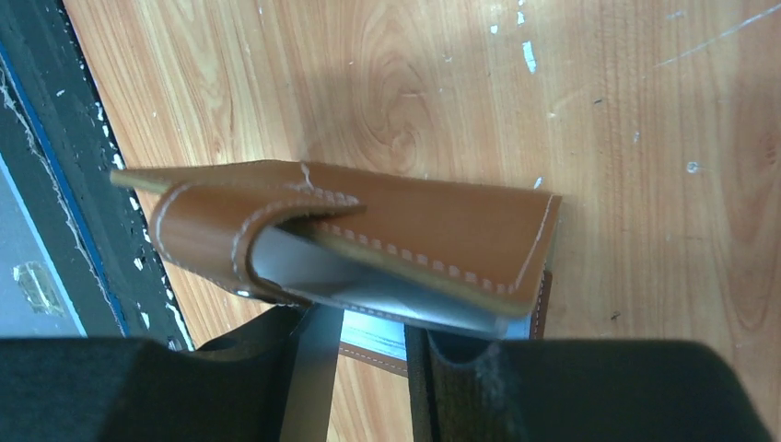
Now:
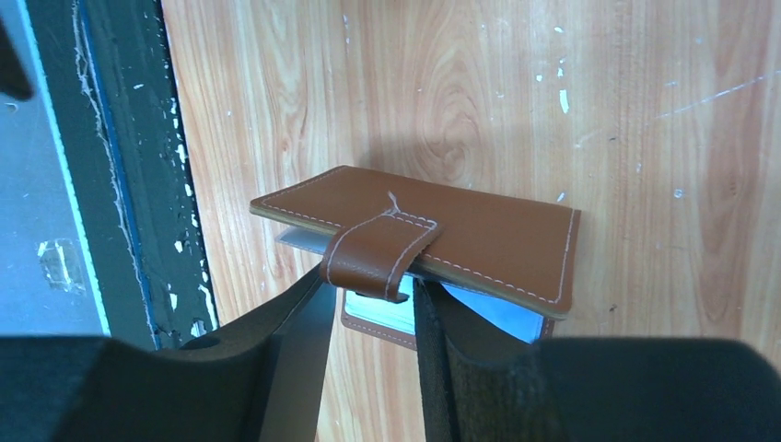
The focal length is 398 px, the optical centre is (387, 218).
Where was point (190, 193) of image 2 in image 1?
[136, 207]
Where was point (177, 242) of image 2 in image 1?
[136, 260]
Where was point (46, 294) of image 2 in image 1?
[32, 317]
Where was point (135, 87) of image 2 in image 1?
[58, 93]
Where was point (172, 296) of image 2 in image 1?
[144, 314]
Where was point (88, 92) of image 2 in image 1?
[12, 105]
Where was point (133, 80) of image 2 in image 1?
[54, 86]
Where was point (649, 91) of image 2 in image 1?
[644, 30]
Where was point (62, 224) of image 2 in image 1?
[27, 247]
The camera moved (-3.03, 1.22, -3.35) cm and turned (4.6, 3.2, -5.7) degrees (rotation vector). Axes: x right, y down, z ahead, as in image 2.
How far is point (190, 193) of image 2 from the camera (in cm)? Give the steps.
In image 1: (136, 207)
Lens distortion: small
Without the rotation = (136, 207) rotated by (-4.6, -3.2, 5.7) degrees = (105, 212)
Parallax in x = 105 - 190 = -85 px
Pixels from centre = 105 - 387 = -282 px
Depth = (focal length * move right - pixels from centre * move ahead) / parallax = (398 * (-3.03) - (-282) * (-3.35)) / (-85) = (-1205.94 - 944.7) / (-85) = -2150.64 / (-85) = 25.3 cm
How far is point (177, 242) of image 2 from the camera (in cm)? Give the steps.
In image 1: (136, 260)
Lens distortion: small
Without the rotation = (136, 260) rotated by (-4.6, -3.2, 5.7) degrees = (96, 267)
Parallax in x = 96 - 177 = -81 px
Pixels from centre = 96 - 387 = -291 px
Depth = (focal length * move right - pixels from centre * move ahead) / parallax = (398 * (-3.03) - (-291) * (-3.35)) / (-81) = (-1205.94 - 974.85) / (-81) = -2180.79 / (-81) = 26.9 cm
